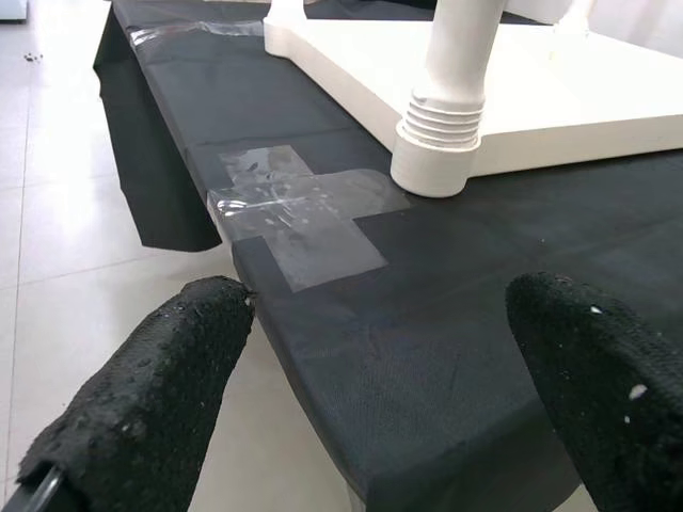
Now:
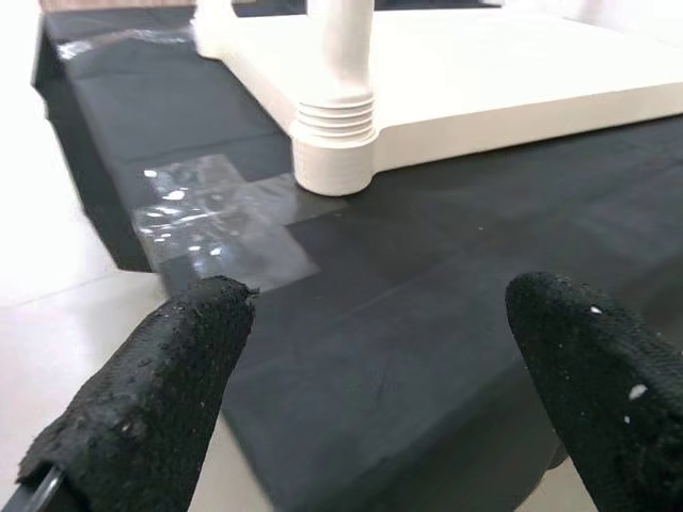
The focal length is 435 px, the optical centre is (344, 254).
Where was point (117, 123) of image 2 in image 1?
[189, 108]
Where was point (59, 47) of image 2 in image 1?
[130, 33]
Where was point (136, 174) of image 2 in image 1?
[209, 156]
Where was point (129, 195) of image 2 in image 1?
[202, 176]
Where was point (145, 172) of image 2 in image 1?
[219, 155]
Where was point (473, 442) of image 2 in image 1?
[534, 442]
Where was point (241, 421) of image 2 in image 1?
[322, 395]
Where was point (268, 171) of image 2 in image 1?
[334, 165]
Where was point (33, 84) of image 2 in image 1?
[95, 66]
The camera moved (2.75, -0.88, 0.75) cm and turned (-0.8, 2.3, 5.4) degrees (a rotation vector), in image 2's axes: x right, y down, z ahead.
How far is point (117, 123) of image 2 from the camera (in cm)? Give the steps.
In image 1: (189, 108)
Lens distortion: small
Corrected for the turn = (189, 108) rotated by (0.8, -2.3, -5.4) degrees = (155, 115)
Shift in x = 155 - 117 = 38 px
Pixels from centre = 155 - 344 = -189 px
Depth = (focal length * move right - pixels from centre * move ahead) / shift = (435 * 2.75 - (-189) * 0.75) / 38 = (1196.25 - (-141.75)) / 38 = 1338 / 38 = 35.2 cm
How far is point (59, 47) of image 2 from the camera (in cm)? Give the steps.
In image 1: (130, 33)
Lens distortion: small
Corrected for the turn = (130, 33) rotated by (0.8, -2.3, -5.4) degrees = (85, 43)
Shift in x = 85 - 59 = 26 px
Pixels from centre = 85 - 344 = -259 px
Depth = (focal length * move right - pixels from centre * move ahead) / shift = (435 * 2.75 - (-259) * 0.75) / 26 = (1196.25 - (-194.25)) / 26 = 1390.5 / 26 = 53.5 cm
